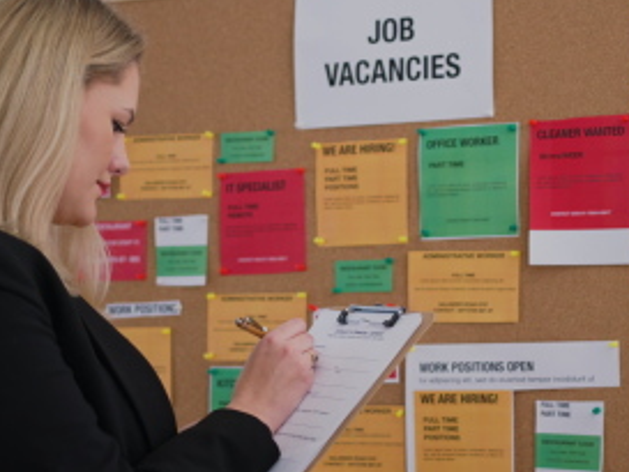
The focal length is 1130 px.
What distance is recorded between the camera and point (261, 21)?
2.10 metres

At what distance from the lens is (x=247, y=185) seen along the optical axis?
208cm

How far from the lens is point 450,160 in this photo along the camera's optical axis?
6.32ft

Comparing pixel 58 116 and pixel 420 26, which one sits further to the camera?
pixel 420 26

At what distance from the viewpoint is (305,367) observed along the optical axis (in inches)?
47.1

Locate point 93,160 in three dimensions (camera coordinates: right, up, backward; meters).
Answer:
(-0.23, 0.08, -1.16)

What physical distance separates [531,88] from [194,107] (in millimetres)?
641

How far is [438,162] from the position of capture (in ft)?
6.35

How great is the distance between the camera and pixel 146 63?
7.16ft

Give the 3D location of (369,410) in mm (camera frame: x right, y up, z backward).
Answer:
(97, -305, -1960)

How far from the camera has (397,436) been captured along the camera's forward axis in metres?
1.94

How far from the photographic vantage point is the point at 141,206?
2.17 metres

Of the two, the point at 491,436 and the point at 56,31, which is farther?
the point at 491,436

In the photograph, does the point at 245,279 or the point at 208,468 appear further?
the point at 245,279

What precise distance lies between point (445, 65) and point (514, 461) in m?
0.68

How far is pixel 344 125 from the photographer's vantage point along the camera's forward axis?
2018 millimetres

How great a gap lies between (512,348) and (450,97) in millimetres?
443

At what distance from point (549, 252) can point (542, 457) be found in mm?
337

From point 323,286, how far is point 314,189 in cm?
18

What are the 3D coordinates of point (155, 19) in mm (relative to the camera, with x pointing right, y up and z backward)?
(-305, 416, -2183)

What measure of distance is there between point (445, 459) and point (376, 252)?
377 mm
